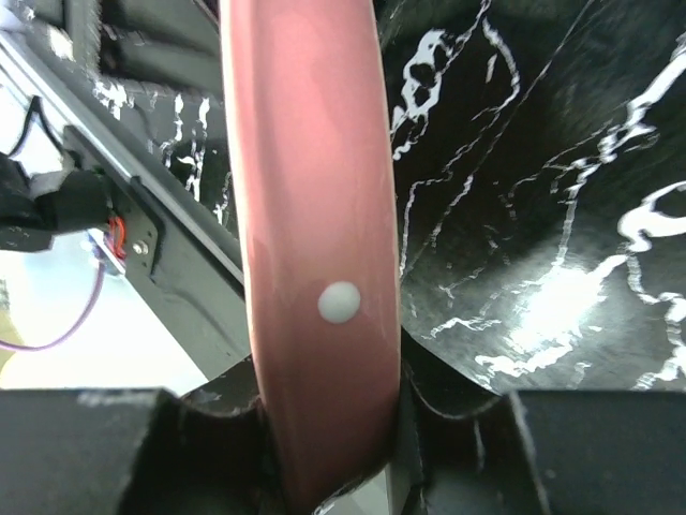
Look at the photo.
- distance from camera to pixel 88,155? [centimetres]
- Roughly 45.0 centimetres
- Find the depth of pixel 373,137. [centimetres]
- Roughly 7.6 centimetres
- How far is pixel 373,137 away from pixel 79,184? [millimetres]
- Roughly 435 millimetres
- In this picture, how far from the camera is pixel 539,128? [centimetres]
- Roughly 19.3 centimetres
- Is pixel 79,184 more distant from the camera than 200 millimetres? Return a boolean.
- True
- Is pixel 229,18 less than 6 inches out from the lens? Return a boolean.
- True
